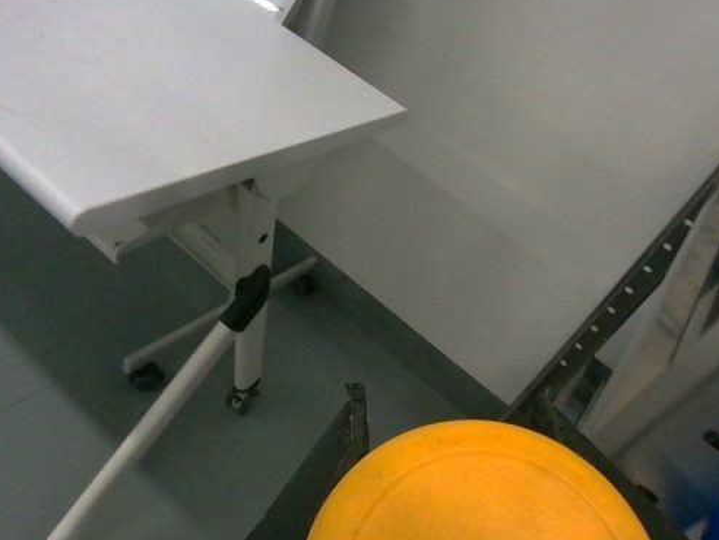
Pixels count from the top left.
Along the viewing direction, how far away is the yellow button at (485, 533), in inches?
Somewhere near 2.3 inches.

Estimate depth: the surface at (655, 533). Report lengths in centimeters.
Maybe 6.6 centimeters.

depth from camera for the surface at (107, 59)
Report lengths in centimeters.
Close to 64.1 centimeters.

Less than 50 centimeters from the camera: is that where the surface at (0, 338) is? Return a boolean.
False

